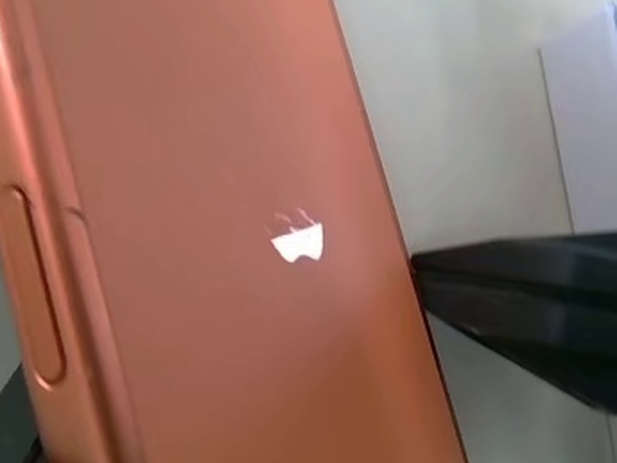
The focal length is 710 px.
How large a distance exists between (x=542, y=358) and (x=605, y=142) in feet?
0.245

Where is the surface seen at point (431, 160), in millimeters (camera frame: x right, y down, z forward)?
(28, -16, 158)

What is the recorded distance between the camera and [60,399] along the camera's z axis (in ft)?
0.203

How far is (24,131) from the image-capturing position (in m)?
0.061

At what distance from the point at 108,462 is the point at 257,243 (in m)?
0.041

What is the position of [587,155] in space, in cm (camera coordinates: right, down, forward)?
(7.0, -1.9, 17.3)

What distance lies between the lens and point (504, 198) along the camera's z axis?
16.7 cm

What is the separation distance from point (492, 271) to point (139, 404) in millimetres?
76

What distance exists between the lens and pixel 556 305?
117 mm

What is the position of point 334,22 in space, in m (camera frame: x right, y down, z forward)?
(0.005, -0.041, 0.139)

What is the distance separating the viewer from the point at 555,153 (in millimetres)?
182

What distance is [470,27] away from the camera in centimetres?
17.8

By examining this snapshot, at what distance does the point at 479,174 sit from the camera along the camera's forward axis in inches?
6.50

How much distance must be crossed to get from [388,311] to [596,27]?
0.325 feet

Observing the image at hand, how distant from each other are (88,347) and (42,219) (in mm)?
11

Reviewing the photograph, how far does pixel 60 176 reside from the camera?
63 mm

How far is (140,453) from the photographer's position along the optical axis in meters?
0.063
